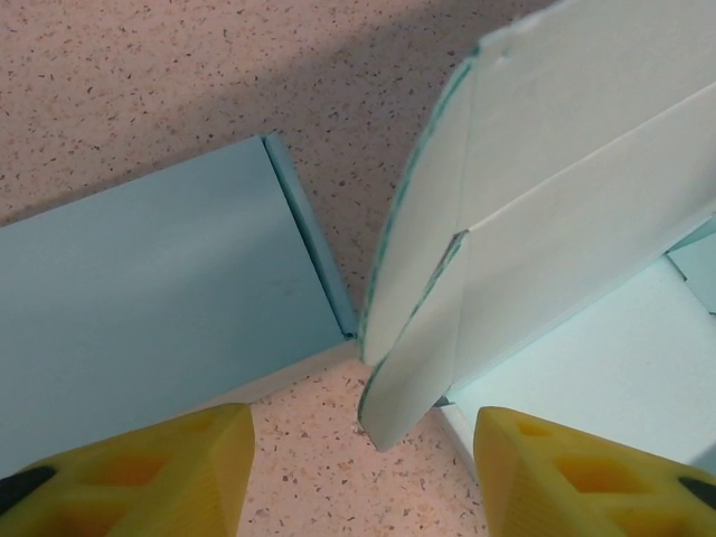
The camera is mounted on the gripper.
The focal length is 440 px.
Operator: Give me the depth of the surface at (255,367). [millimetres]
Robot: The surface at (255,367) sits about 166 mm away.
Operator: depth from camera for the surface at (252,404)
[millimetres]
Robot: 203 mm, roughly.
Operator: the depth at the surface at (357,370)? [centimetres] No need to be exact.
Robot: The depth is 21 cm.
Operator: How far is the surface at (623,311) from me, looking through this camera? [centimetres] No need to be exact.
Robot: Depth: 22 cm.
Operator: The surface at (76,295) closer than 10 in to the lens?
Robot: Yes.
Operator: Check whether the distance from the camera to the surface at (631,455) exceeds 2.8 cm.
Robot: Yes.
